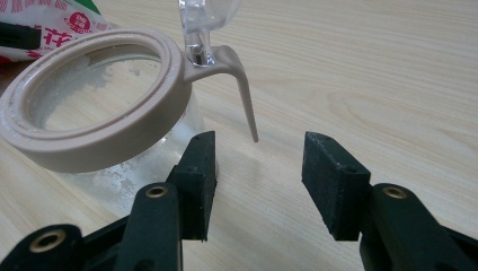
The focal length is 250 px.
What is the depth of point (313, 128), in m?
0.192
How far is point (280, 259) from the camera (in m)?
0.138
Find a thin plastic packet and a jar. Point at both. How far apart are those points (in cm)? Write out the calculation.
Thin plastic packet: pixel (65, 19), depth ≈ 26.1 cm
Jar: pixel (85, 142), depth ≈ 8.7 cm
Gap across the image ≈ 18.2 cm
Depth gap = 26.1 - 8.7 = 17.4 cm
Straight-line distance = √(gap across the image² + depth gap²) = √(18.2² + 17.4²) = 25.2 cm
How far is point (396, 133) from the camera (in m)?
0.180
